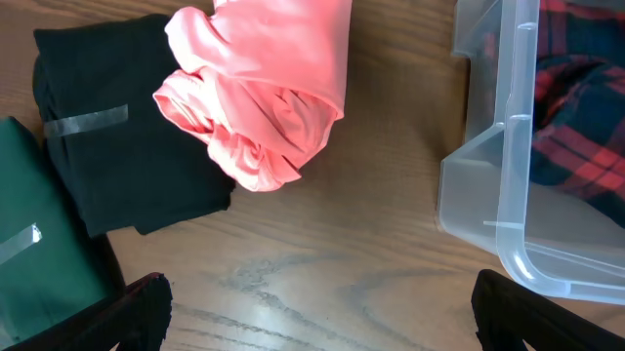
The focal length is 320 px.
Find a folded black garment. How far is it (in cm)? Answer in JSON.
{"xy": [118, 146], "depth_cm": 24.9}
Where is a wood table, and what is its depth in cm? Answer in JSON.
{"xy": [371, 254], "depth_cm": 28.6}
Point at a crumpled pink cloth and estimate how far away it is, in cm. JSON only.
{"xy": [264, 97], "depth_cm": 24.8}
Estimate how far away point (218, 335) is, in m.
0.277
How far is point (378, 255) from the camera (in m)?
0.286
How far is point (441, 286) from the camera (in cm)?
28.5
